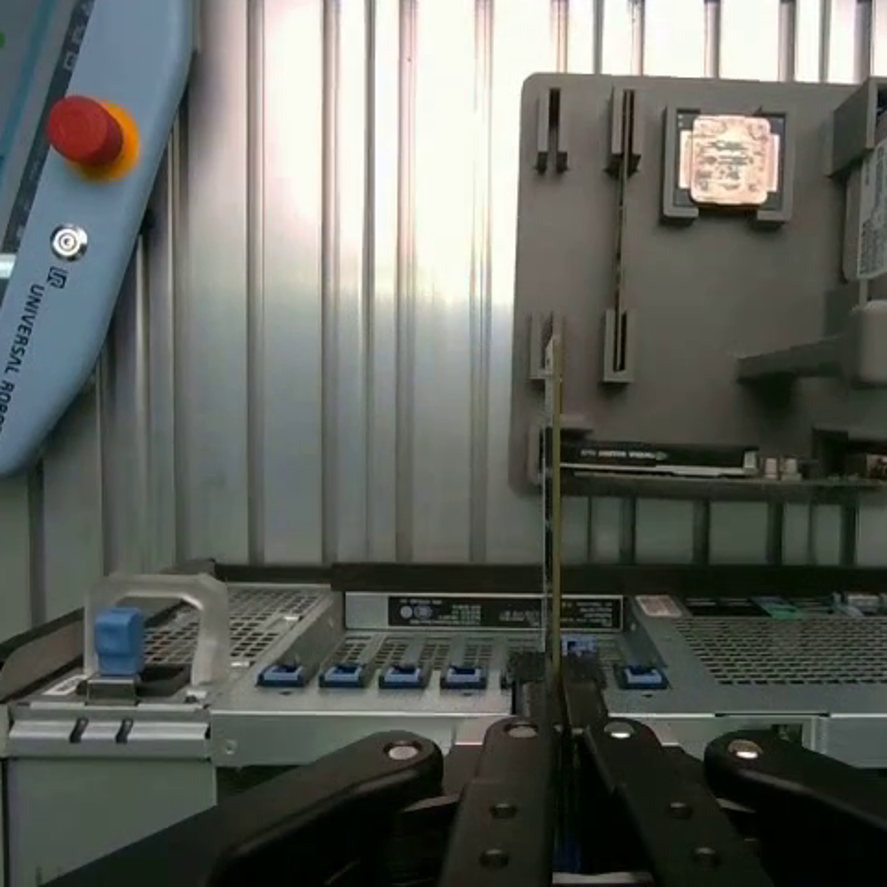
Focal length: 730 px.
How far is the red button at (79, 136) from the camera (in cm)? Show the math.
Actual size ≈ 2.8 cm
Edge pixels: (62, 154), (106, 110)
Apparent size = √((106 - 62)² + (154 - 110)²) = 62 px
Distance = focal length × actual size / apparent size = 730 × 2.8 / 62 = 33.0 cm
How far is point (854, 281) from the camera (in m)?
0.35
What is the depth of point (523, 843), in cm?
7.7
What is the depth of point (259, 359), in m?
0.38
